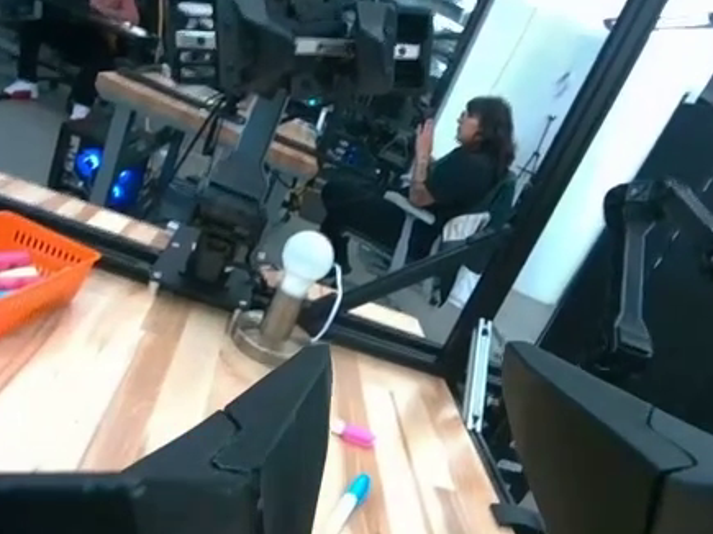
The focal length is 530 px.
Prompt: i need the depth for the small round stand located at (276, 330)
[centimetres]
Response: 63.6 centimetres

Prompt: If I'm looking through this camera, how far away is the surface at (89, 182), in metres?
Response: 2.384 metres

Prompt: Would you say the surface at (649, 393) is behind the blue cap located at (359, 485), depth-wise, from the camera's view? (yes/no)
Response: yes

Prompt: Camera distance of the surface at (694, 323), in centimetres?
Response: 209.6 centimetres

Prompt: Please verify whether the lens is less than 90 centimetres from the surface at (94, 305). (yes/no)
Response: yes

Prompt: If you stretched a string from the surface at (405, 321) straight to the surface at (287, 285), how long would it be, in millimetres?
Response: 324 millimetres

